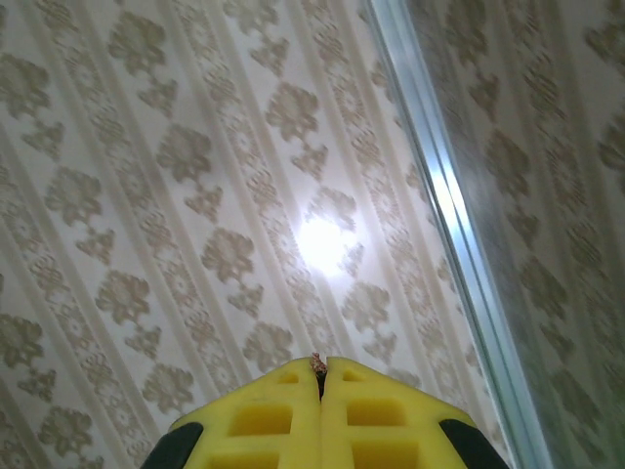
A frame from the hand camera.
Of the surface at (313, 401) and the surface at (310, 56), the one with the larger depth is the surface at (310, 56).
Measured in 3D, the distance from the surface at (271, 113) to the surface at (53, 431) is 49 cm.
The surface at (271, 113) has a depth from the camera of 47 cm.
The camera is separated from the surface at (383, 385) by 8 cm.
The image puts the surface at (53, 431) at a depth of 49 cm.
The surface at (115, 332) is at a depth of 48 cm.
